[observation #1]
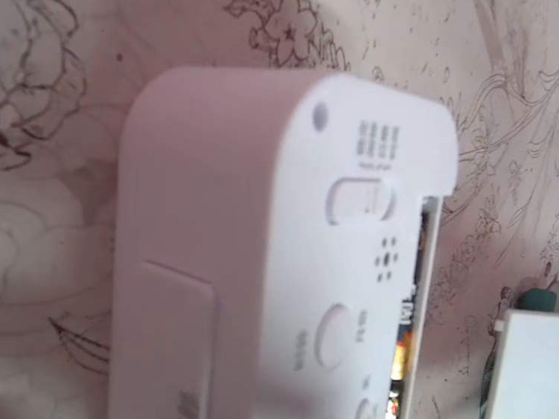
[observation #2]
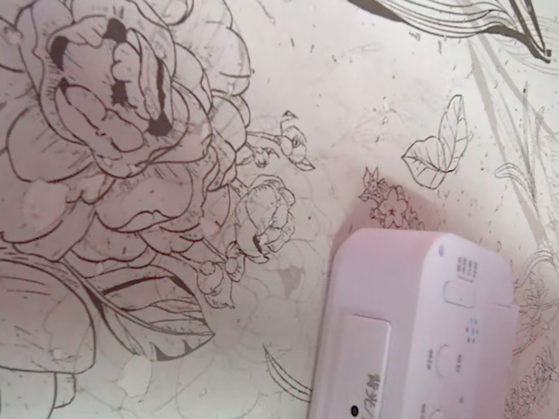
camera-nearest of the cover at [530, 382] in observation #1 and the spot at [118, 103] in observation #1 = spot at [118, 103] in observation #1
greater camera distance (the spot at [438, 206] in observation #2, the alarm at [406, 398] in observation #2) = spot at [438, 206] in observation #2
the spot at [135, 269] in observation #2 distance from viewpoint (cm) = 16
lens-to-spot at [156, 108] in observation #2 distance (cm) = 16
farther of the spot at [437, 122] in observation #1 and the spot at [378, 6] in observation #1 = spot at [378, 6] in observation #1
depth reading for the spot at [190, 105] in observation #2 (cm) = 17
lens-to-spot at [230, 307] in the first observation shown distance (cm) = 8
